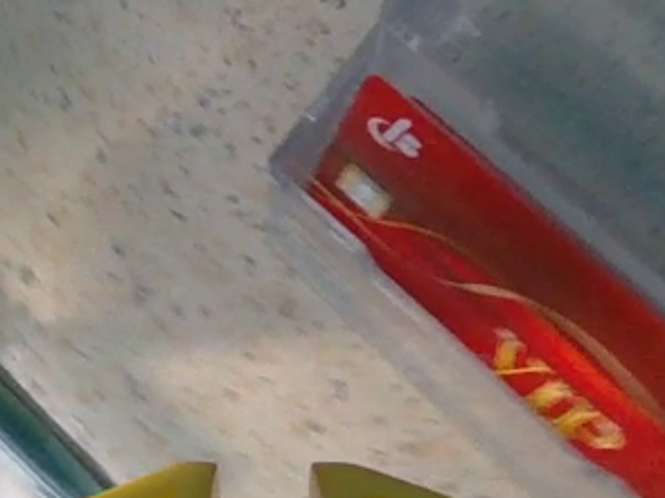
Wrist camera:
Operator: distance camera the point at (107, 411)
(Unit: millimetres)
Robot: About 217 mm.
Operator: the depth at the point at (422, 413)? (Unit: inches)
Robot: About 8.0 in.
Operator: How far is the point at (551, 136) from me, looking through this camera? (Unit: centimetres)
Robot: About 19.7 cm.
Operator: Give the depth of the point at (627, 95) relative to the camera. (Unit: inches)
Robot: About 7.6 in.
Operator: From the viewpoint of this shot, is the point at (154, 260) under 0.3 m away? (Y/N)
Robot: Y.
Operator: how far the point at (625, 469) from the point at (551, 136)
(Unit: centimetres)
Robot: About 7.0 cm.
